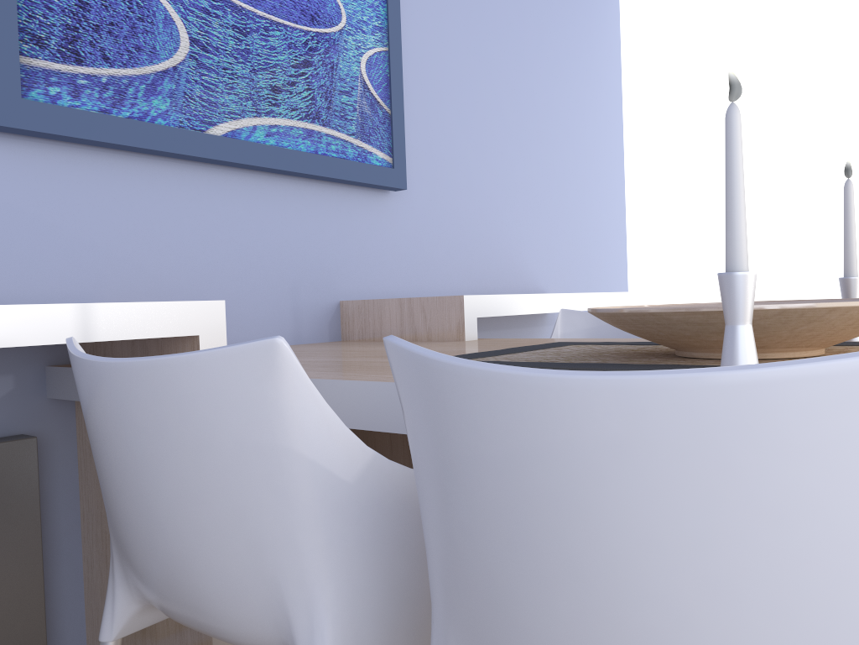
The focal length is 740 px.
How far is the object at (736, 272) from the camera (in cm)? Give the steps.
Edges: (732, 73), (740, 364)
Real size ≈ 32.4 cm
Apparent size = √((740 - 732)² + (364 - 73)²) = 291 px
Depth = focal length · real size / apparent size = 740 · 32.4 / 291 = 82.4 cm
